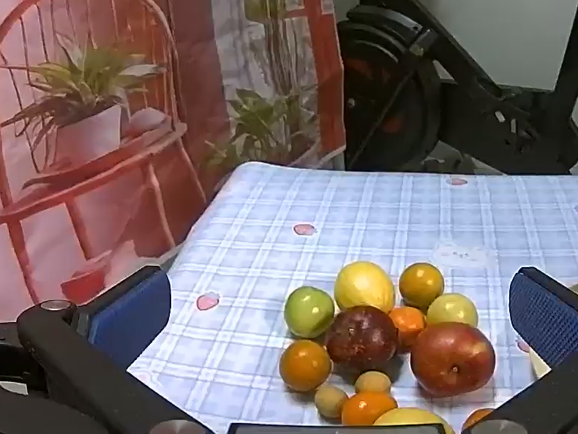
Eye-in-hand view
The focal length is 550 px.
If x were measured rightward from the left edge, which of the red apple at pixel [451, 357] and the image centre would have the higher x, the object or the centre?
The object.
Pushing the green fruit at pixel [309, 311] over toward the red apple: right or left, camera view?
Right.
